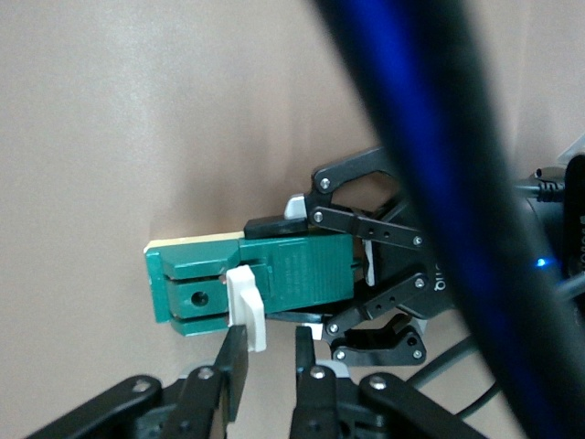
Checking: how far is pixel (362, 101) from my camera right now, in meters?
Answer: 0.218 m
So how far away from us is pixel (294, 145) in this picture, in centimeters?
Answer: 21.8 cm
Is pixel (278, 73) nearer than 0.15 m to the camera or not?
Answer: no
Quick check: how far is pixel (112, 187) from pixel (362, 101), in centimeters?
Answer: 15.7 cm
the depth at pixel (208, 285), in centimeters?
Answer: 18.0 cm
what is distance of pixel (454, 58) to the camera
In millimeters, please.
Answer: 175 mm
